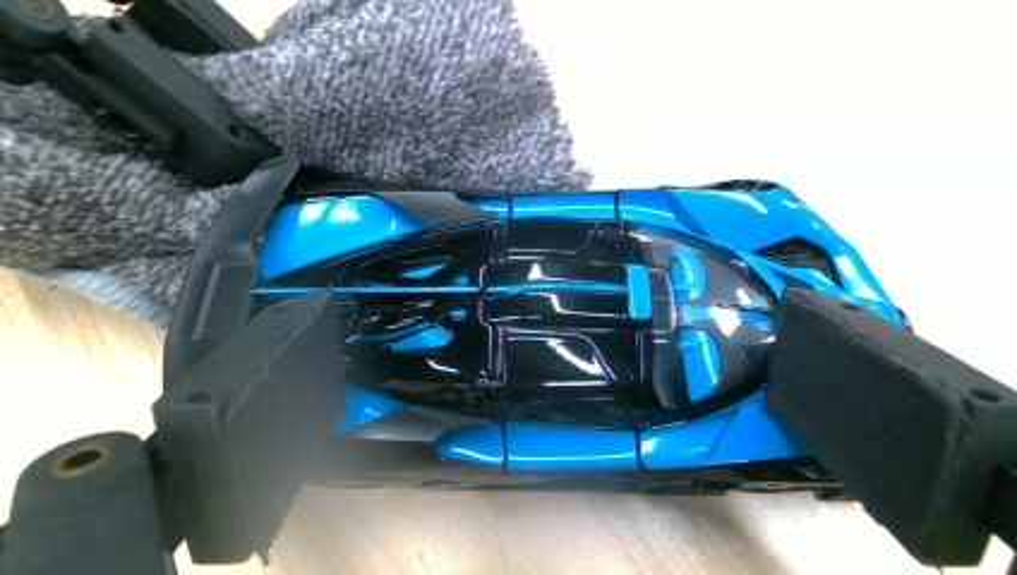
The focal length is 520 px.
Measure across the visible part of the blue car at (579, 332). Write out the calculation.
True span ≈ 6.2 cm
Edge pixels: (579, 192), (579, 482)
Span in the image = 482 − 192 = 290 px
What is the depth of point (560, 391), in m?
0.09
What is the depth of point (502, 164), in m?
0.12
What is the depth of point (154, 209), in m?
0.12
